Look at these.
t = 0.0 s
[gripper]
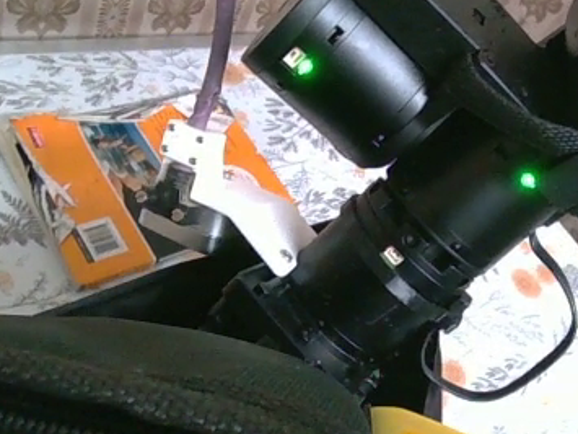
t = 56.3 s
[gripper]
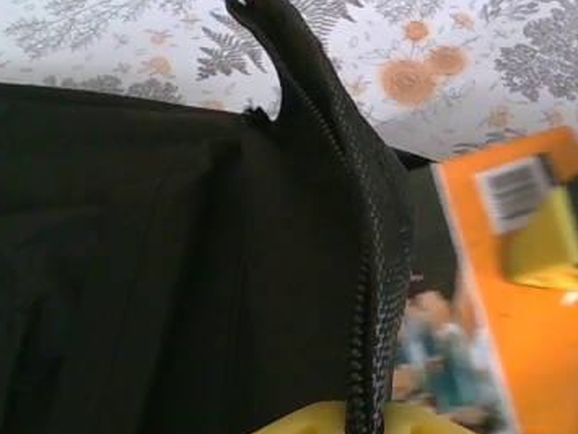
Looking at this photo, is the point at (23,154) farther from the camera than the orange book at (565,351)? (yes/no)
yes
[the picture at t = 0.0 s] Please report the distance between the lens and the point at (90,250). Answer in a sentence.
The point at (90,250) lies at roughly 0.511 m from the camera.
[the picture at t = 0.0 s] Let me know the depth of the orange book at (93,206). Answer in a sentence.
The range from the camera to the orange book at (93,206) is 0.534 m.
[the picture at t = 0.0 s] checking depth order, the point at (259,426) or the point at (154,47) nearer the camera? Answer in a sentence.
Weighing the point at (259,426) against the point at (154,47) for camera distance, the nearer is the point at (259,426).
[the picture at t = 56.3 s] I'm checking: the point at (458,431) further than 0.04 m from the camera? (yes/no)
yes
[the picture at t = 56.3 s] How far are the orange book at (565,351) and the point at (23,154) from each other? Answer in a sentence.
The orange book at (565,351) and the point at (23,154) sit about 0.345 m from each other.
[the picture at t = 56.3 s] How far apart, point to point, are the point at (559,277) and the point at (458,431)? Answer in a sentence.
The estimated distance from the point at (458,431) to the point at (559,277) is 0.163 m.
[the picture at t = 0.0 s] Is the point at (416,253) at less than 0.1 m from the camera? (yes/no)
no
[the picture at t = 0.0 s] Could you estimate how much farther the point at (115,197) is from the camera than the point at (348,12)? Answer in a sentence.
How much farther the point at (115,197) is than the point at (348,12) from the camera: 0.355 m.
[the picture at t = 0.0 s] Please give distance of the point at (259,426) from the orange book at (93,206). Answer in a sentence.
Measured point to point, the point at (259,426) and the orange book at (93,206) are 0.491 m apart.
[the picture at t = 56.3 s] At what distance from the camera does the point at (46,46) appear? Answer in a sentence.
The point at (46,46) is at a depth of 0.507 m.
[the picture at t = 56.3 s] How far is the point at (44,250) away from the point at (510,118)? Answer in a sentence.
The distance separating the point at (44,250) and the point at (510,118) is roughly 0.347 m.
